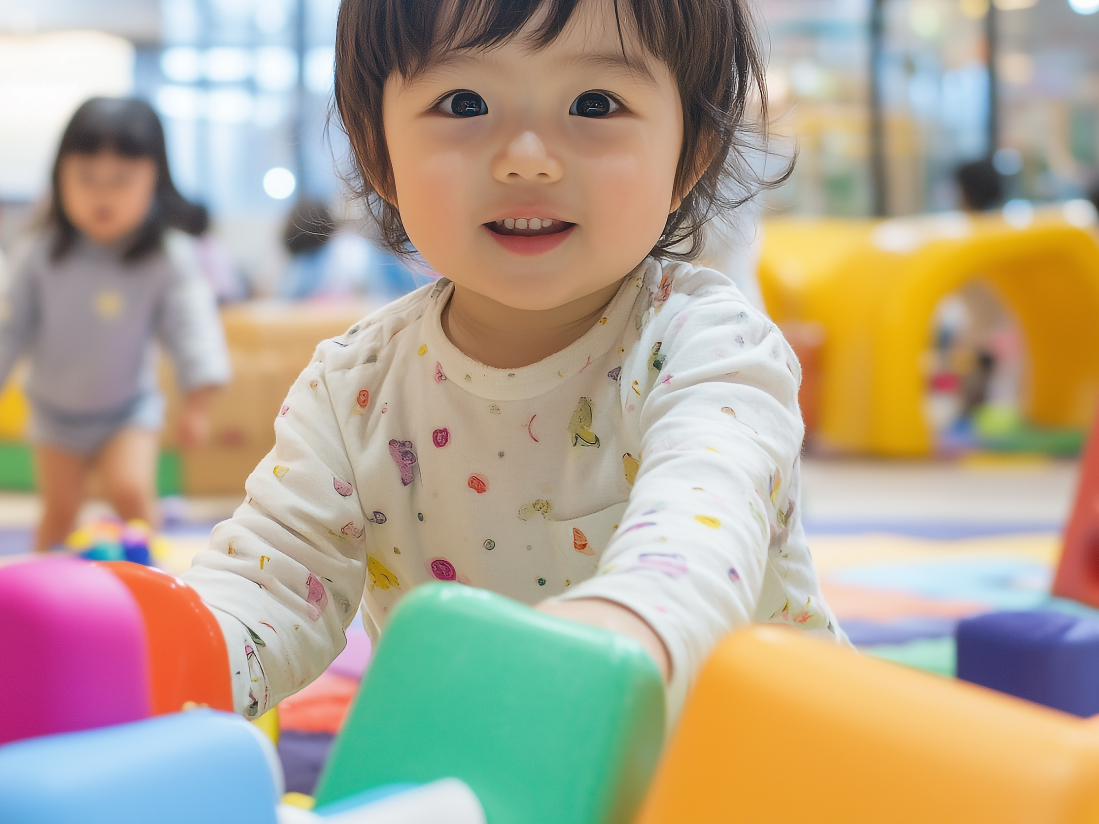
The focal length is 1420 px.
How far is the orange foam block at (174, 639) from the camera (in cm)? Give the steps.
Edge pixels: (128, 562), (181, 710)
True size ~ 7.3 cm
Size in the image = sqrt((181 - 128)**2 + (710 - 562)**2) = 157 px
Depth = focal length * true size / size in the image = 1420 * 7.3 / 157 = 66.0 cm
